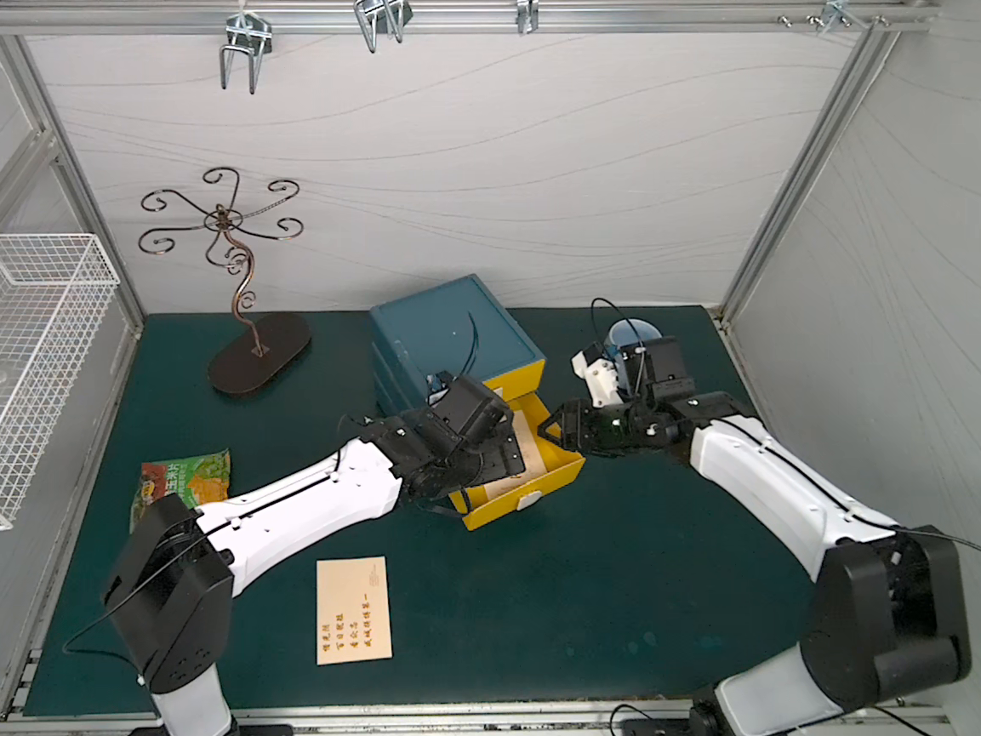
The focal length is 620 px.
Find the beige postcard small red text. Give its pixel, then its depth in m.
(354, 622), 0.858 m
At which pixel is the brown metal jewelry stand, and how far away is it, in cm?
(252, 364), 113.0 cm
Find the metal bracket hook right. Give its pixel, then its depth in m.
(836, 8), 0.783 m
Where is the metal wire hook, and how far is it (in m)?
(389, 7), 0.769 m
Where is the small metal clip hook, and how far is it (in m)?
(527, 14), 0.797 m
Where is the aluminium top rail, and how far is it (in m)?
(2, 17), 0.795 m
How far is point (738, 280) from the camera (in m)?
1.20
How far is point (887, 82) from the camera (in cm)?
87.9
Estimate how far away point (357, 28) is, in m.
0.69
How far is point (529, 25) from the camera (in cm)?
79.9
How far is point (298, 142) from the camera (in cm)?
98.9
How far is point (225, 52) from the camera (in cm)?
70.9
